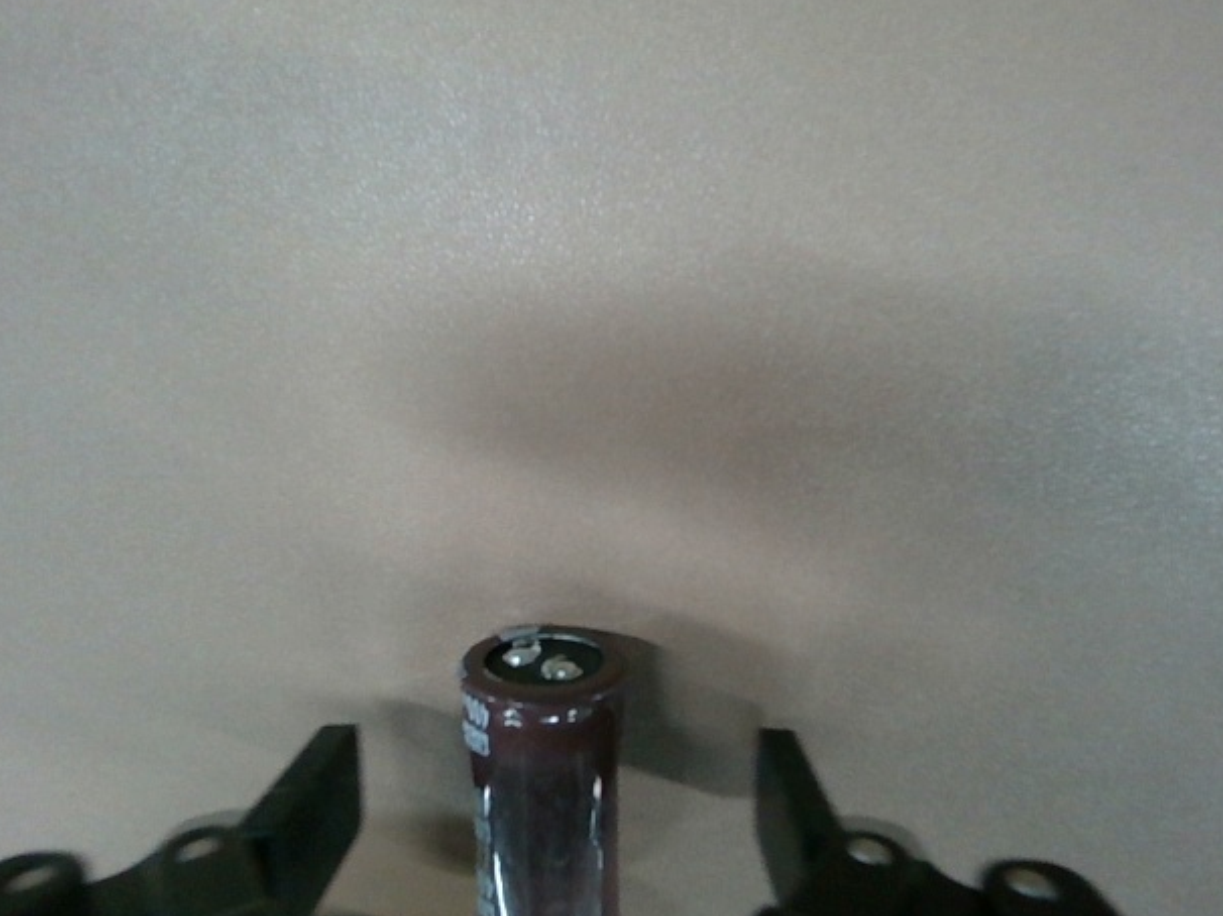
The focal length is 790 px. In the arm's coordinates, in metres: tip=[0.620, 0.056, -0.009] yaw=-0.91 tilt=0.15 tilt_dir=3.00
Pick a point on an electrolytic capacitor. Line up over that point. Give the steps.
Electrolytic capacitor: pixel (543, 797)
Where the gripper would land: (556, 780)
Gap right in the picture ≈ 0.004 m
Gap up in the picture ≈ 0.018 m, after correcting for the viewing angle (in raw pixels, the point is below the landing spot)
Picture right, in the arm's axes = (cos(yaw), sin(yaw)) = (cos(-0.91), sin(-0.91)) = (0.614, -0.790)
Picture up, in the arm's axes = (-sin(yaw), cos(yaw)) = (0.790, 0.614)
Move = gap right · picture right + gap up · picture up = 0.004 · (0.614, -0.790) + 0.018 · (0.790, 0.614) = (0.017, 0.008) m
Target = tip + move = (0.620, 0.056) + (0.017, 0.008) = (0.637, 0.064) m
Length of the move = √(0.017² + 0.008²) = 0.019 m
Already lined up (within 0.02 m)? 0.019 < 0.02, so yes
